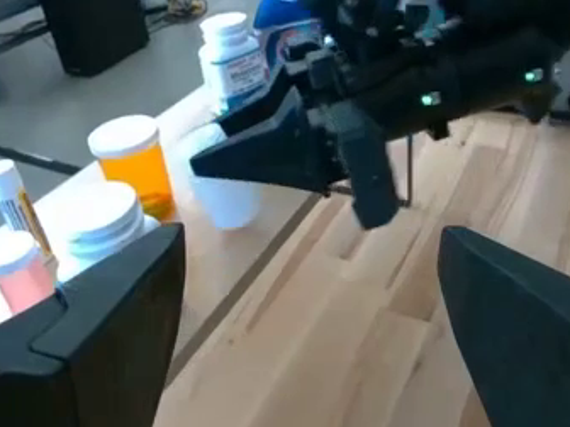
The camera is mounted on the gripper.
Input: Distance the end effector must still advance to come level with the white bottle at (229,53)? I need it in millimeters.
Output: 373 mm
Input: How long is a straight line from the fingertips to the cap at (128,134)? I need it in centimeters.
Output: 26 cm
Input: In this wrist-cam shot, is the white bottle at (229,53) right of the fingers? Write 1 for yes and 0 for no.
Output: 0
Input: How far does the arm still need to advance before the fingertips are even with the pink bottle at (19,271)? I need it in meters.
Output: 0.14 m
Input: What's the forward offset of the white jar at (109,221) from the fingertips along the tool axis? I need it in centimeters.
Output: 12 cm
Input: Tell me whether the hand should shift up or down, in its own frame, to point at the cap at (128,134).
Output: down
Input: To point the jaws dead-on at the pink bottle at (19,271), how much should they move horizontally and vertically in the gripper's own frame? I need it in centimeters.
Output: 13 cm to the left / 9 cm down
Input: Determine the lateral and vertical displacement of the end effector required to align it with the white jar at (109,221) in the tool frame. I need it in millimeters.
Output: 82 mm to the left / 53 mm down
